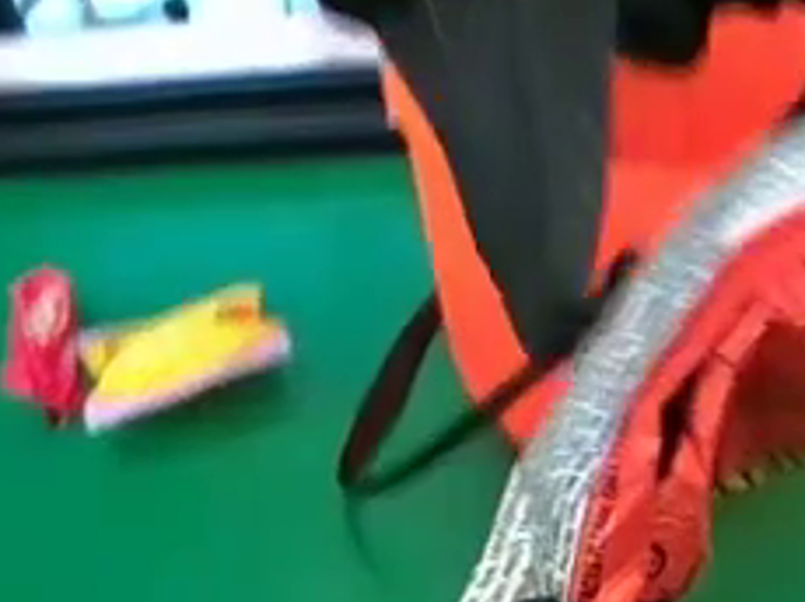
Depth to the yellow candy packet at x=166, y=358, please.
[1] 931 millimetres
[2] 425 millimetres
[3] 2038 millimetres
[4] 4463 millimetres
2
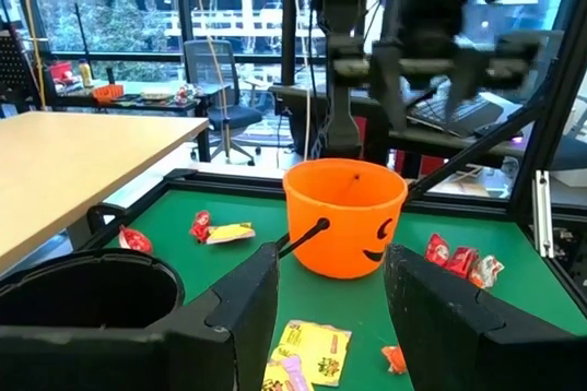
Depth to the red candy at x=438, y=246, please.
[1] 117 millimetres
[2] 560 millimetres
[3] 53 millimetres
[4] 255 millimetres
2
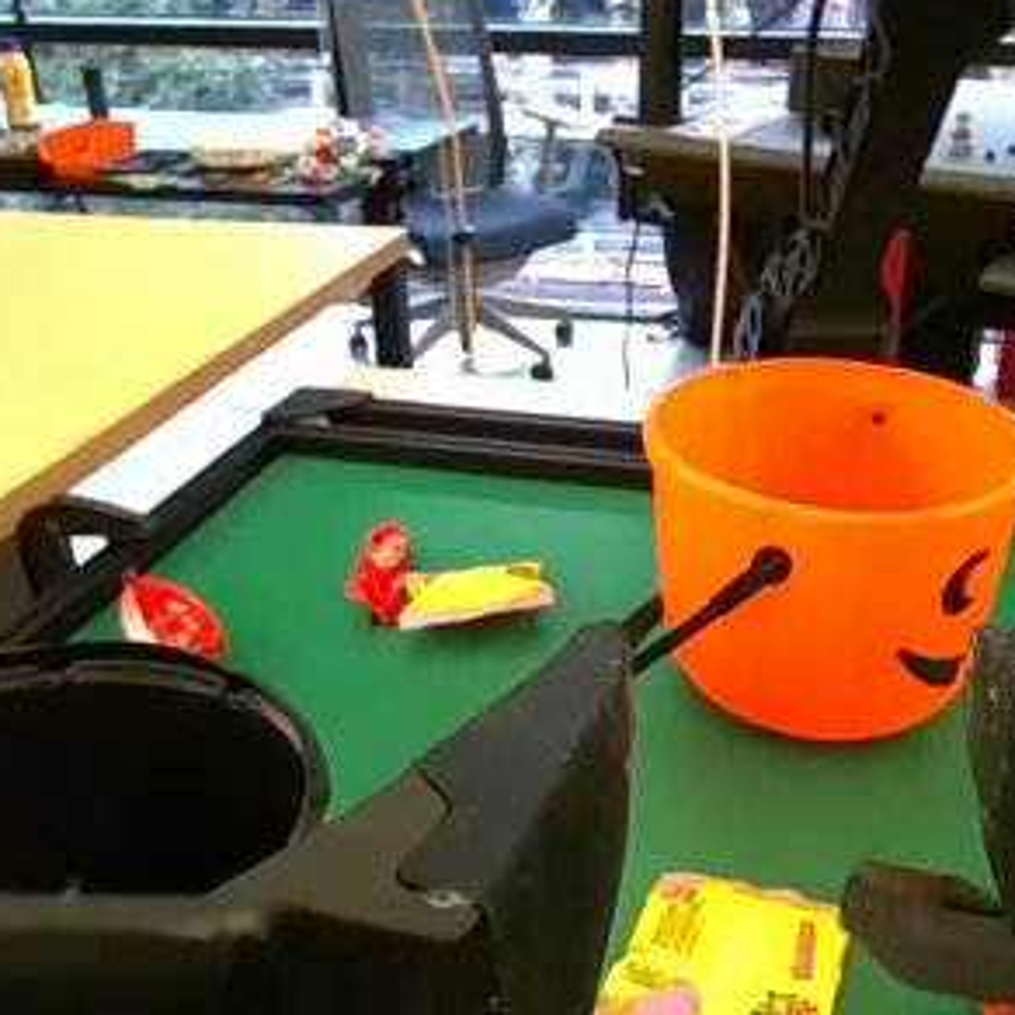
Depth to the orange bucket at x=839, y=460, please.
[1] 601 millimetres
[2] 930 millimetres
1
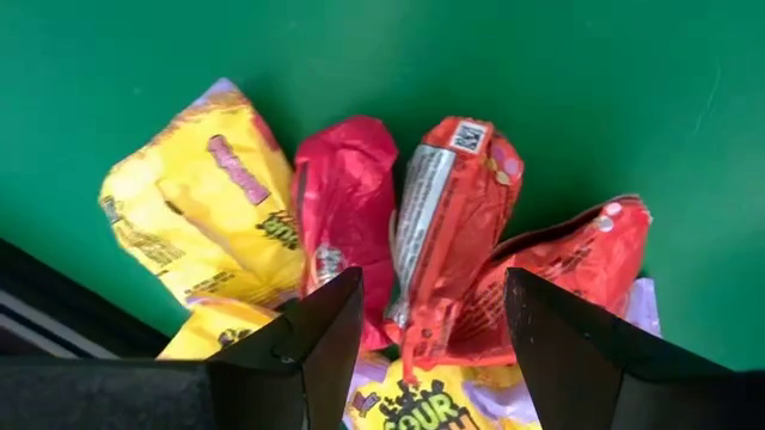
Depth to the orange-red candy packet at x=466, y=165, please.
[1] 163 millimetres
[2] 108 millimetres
2
